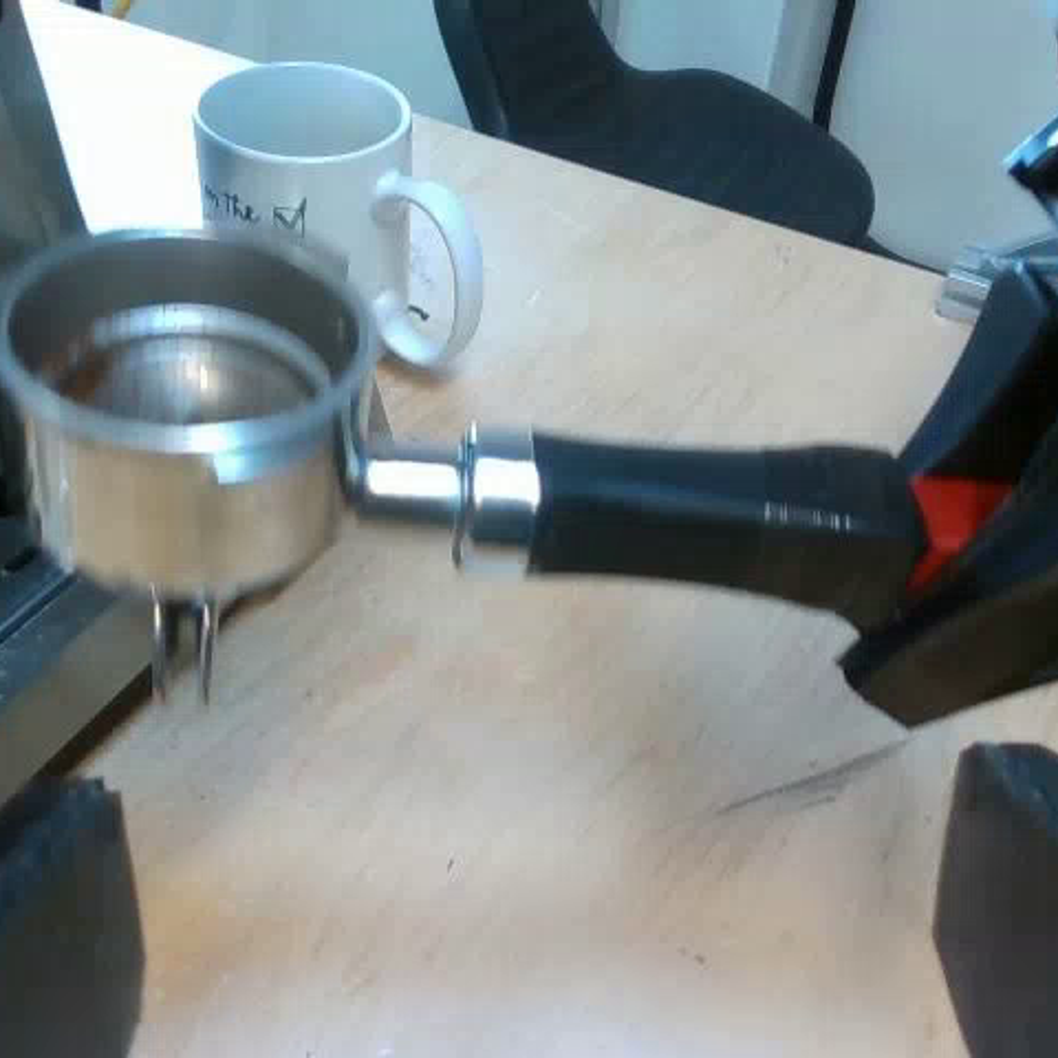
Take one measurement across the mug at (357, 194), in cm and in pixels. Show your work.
True span ≈ 12.9 cm
Endpoints: (205, 90), (482, 280)
Apparent span = √((482 - 205)² + (280 - 90)²) = 336 px
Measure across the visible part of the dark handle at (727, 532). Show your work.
True span ≈ 6.8 cm
Endpoints: (537, 525), (925, 541)
Apparent span = √((925 - 537)² + (541 - 525)²) = 388 px
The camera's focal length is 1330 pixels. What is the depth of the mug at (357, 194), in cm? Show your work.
Distance = focal length · true span / apparent span = 1330 · 12.9 / 336 = 51.1 cm
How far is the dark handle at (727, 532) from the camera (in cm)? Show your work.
Distance = focal length · true span / apparent span = 1330 · 6.8 / 388 = 23.3 cm
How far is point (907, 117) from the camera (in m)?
1.45
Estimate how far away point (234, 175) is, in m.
0.48
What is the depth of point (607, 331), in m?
0.58
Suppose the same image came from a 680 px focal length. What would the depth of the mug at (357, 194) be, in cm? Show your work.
Distance = focal length · true span / apparent span = 680 · 12.9 / 336 = 26.1 cm
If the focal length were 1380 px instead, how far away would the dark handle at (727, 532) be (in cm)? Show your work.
Distance = focal length · true span / apparent span = 1380 · 6.8 / 388 = 24.2 cm
